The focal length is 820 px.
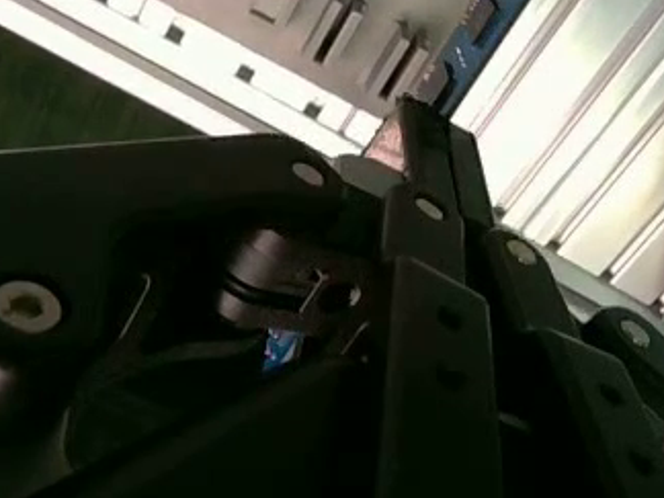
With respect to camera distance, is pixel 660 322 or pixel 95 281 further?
pixel 660 322

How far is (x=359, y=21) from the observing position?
0.394 m

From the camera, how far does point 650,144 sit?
425mm

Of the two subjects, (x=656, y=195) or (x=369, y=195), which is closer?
(x=369, y=195)

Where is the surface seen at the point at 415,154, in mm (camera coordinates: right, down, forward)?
(15, -17, 144)

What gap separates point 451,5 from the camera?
38.8 cm

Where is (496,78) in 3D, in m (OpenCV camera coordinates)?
(0.085, -0.087, 0.411)

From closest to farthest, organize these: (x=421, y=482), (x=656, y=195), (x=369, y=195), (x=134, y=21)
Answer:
(x=421, y=482) → (x=369, y=195) → (x=134, y=21) → (x=656, y=195)

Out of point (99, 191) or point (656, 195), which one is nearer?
point (99, 191)

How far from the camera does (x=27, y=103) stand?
129.3 cm

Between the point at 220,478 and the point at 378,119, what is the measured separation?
0.368m

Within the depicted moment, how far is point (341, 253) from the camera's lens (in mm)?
114

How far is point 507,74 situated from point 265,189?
1.080ft

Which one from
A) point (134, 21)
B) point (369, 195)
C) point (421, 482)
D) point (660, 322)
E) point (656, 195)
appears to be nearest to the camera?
point (421, 482)

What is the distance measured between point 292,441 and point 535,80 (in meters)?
0.365

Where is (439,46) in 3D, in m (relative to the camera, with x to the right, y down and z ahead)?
(0.054, -0.101, 0.398)

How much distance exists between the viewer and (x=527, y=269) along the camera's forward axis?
125 mm

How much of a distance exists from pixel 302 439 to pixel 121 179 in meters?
0.037

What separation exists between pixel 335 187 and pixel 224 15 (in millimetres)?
302

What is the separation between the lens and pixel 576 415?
0.295 ft

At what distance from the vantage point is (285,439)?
7.8 centimetres

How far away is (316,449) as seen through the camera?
0.078m
